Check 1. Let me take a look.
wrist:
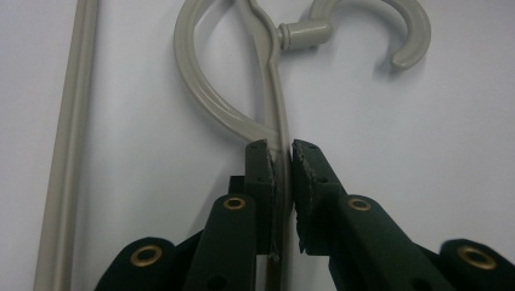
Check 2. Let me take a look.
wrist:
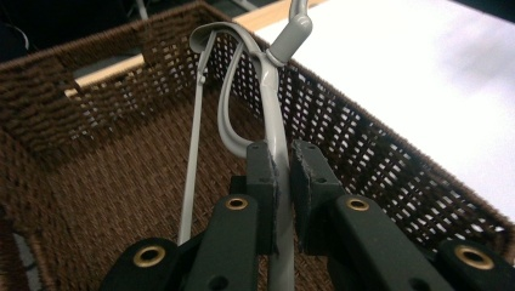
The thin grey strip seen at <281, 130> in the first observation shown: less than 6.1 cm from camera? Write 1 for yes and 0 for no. 0
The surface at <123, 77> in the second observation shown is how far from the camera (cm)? around 32.5 cm
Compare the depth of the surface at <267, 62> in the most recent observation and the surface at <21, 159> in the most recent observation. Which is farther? the surface at <21, 159> in the most recent observation
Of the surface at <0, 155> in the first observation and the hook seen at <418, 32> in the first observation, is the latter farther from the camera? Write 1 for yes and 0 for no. 1
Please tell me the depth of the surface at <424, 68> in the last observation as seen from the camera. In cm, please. around 46.6 cm
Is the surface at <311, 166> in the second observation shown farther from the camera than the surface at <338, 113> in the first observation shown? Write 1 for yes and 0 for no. 0
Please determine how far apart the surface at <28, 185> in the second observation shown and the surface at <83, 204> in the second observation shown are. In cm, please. around 5.6 cm
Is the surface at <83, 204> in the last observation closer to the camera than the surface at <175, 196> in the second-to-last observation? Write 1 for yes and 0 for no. 0
